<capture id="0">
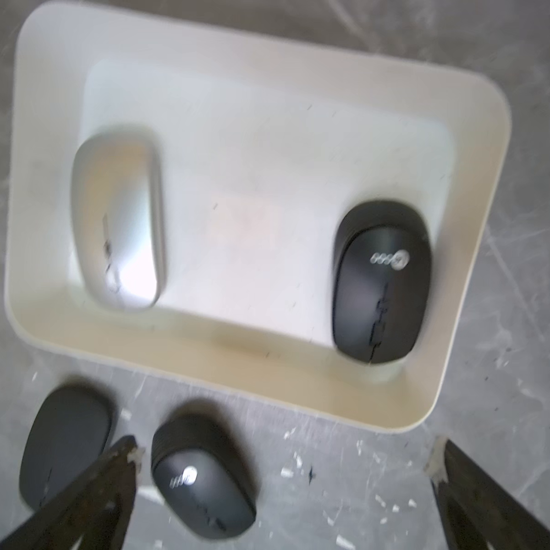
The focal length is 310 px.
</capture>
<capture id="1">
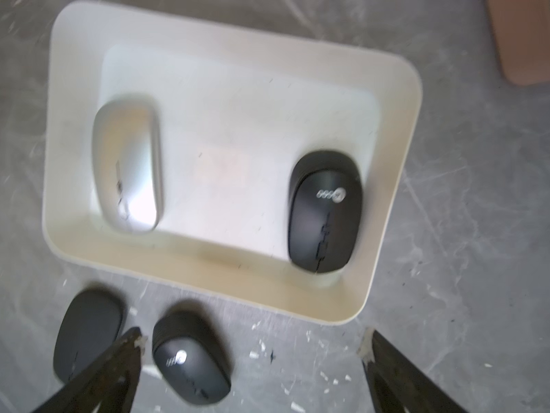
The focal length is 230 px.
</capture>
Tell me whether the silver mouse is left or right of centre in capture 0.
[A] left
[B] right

[A] left

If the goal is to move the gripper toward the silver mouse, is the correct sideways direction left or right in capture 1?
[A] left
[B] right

[A] left

